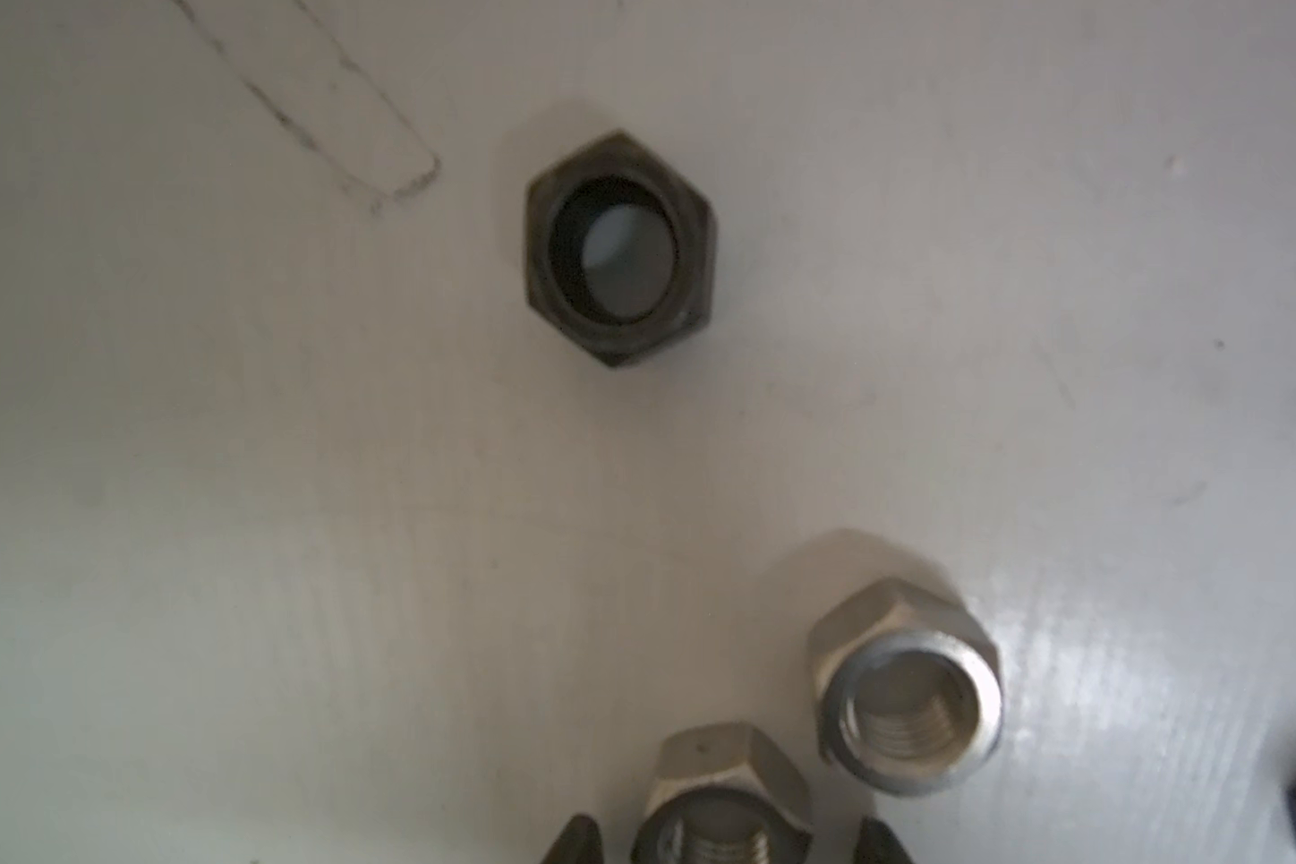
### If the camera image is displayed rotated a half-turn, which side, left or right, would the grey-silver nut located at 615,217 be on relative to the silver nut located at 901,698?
right

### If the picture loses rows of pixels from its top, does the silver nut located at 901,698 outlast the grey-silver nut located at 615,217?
yes

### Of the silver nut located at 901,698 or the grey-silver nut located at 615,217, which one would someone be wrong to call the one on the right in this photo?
the grey-silver nut

